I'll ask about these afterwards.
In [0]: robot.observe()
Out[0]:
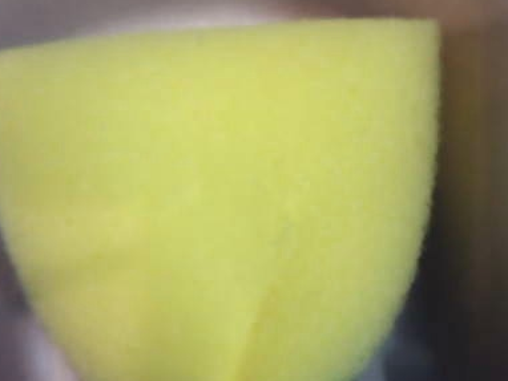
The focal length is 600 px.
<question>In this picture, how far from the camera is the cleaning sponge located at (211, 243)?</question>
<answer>The depth is 80 millimetres.</answer>
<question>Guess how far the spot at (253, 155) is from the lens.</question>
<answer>The depth is 80 millimetres.</answer>
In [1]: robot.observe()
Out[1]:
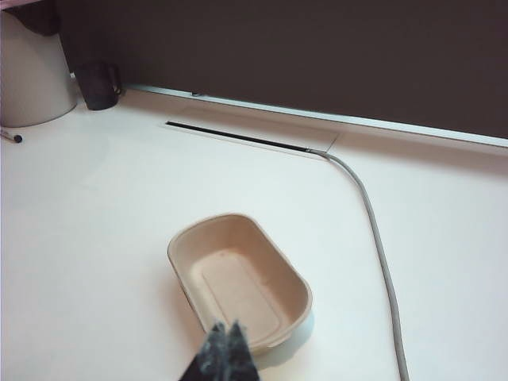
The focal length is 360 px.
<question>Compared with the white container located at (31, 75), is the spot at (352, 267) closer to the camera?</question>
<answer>yes</answer>
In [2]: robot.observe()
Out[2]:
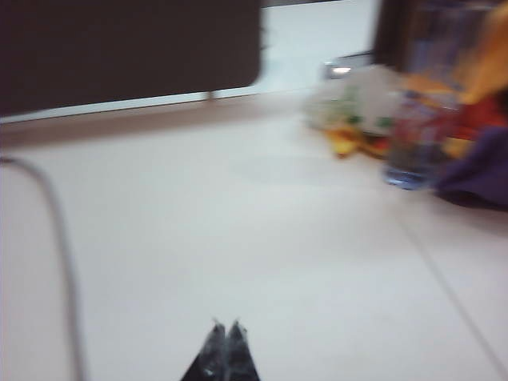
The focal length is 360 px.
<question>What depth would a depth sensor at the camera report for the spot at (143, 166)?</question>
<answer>Looks like 518 millimetres.</answer>
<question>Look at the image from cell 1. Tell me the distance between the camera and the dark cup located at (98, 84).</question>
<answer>About 856 millimetres from the camera.</answer>
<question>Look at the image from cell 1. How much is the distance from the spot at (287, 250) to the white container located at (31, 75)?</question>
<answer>Somewhere around 703 millimetres.</answer>
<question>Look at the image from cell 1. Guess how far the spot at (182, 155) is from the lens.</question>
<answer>About 688 millimetres.</answer>
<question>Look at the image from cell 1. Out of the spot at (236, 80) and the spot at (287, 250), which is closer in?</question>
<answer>Should be the spot at (287, 250).</answer>
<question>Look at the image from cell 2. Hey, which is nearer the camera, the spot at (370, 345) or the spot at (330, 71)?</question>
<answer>The spot at (370, 345), it seems.</answer>
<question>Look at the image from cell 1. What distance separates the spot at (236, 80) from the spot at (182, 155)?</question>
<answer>They're about 218 millimetres apart.</answer>
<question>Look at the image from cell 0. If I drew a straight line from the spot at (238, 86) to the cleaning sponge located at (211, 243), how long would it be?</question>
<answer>21 millimetres</answer>
